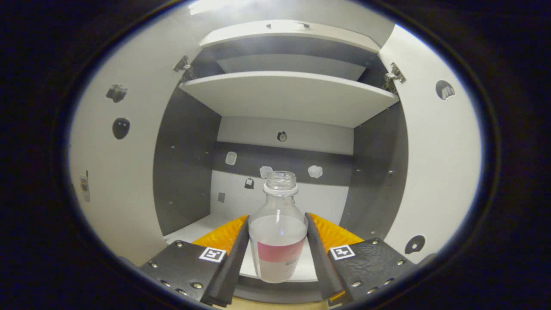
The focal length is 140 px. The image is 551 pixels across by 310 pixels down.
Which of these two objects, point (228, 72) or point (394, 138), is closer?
point (394, 138)

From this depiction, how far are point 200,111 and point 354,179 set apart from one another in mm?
540

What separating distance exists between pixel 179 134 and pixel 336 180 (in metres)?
0.50

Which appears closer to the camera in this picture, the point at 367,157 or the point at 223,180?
the point at 367,157

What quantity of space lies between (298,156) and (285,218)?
0.35 m

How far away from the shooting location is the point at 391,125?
0.697 feet

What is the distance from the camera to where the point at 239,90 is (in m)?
0.28

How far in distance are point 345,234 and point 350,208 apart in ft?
1.16

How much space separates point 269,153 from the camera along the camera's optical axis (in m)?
0.46

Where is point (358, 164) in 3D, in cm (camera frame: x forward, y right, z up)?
(38.0, 25.4, -2.3)

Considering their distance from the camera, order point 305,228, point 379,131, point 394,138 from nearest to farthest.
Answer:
point 305,228, point 394,138, point 379,131

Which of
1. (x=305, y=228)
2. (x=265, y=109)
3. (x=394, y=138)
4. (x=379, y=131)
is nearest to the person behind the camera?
(x=305, y=228)

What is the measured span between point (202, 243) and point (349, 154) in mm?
481

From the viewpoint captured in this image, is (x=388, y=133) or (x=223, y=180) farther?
(x=223, y=180)

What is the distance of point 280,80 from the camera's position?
230 mm

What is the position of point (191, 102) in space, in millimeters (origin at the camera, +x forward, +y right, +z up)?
(305, -236, 175)

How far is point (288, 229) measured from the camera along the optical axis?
10.5 centimetres

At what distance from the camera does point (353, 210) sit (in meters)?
0.35

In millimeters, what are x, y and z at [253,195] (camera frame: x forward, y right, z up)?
(454, -79, -144)

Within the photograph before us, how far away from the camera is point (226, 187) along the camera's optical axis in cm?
46.5

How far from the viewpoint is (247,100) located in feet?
1.10

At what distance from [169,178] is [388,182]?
493 mm

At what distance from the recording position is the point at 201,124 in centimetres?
37.4
